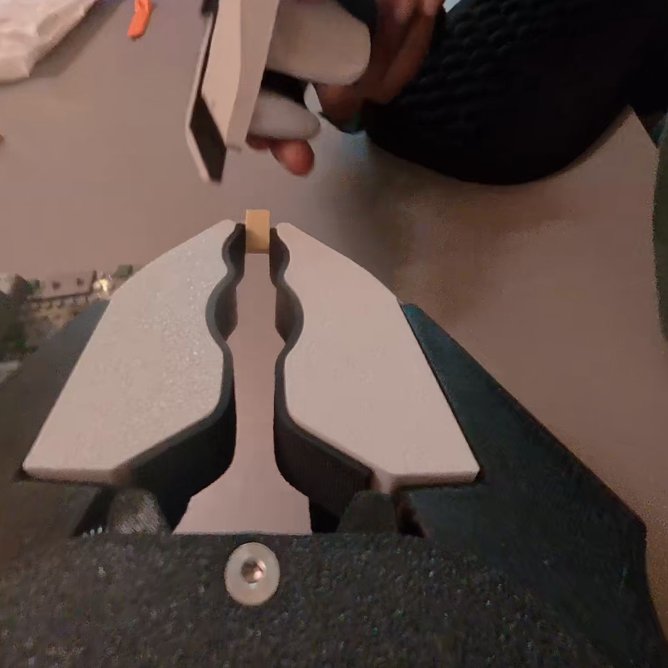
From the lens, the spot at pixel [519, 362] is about 21 cm away.
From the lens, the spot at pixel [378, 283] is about 10 cm away.
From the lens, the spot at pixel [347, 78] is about 15 cm away.
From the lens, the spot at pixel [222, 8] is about 13 cm away.
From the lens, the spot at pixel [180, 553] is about 5 cm away.
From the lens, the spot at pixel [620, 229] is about 23 cm away.
